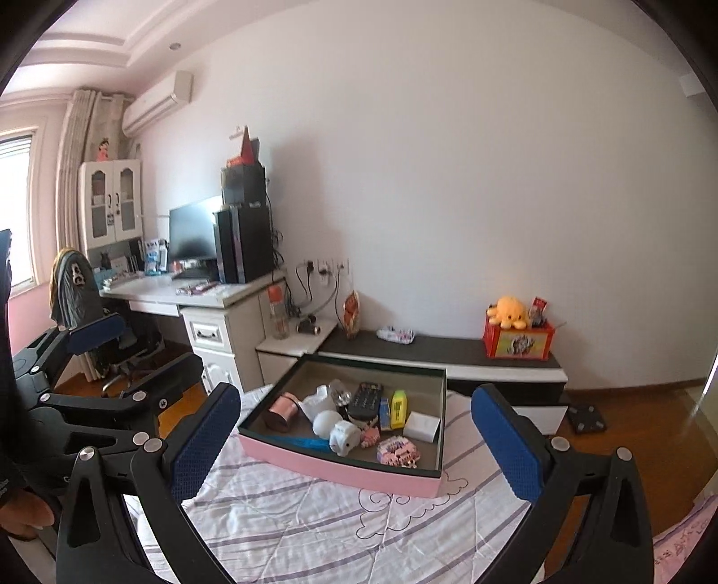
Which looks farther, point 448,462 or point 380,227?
point 380,227

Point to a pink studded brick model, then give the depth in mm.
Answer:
[397, 452], 334 mm

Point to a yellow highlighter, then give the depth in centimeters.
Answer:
[398, 409], 42.2 centimeters

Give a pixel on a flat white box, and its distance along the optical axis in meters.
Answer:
(422, 427), 0.382 meters

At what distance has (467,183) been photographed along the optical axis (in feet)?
3.772

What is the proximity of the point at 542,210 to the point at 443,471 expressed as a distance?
131.4cm

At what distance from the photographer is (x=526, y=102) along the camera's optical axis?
2.972 ft

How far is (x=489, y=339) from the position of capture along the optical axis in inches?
48.01

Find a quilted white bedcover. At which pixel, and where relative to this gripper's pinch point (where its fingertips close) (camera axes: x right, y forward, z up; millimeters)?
(314, 530), offset (-47, 115, -224)

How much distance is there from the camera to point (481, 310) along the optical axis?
4.340 feet

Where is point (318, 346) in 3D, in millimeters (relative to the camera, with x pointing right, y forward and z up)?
(-167, 1303, -181)

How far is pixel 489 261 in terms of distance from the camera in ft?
4.051

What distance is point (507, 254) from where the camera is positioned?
1198mm

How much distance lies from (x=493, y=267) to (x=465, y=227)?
243 mm

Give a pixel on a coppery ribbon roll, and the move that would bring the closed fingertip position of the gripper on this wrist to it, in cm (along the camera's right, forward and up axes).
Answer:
(282, 411), offset (-11.3, 27.0, -12.4)

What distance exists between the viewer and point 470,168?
1.122 m

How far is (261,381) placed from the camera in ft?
4.427

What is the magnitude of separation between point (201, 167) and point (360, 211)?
1.170m

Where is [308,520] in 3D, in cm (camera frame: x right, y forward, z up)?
(-5.4, 25.9, -25.6)

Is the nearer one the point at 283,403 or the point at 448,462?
the point at 448,462

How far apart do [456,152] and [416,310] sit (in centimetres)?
83.4

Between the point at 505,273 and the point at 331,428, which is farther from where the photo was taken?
the point at 505,273

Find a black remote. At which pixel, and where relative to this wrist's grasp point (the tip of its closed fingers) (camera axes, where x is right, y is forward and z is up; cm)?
[365, 400], offset (1.7, 29.4, -11.0)
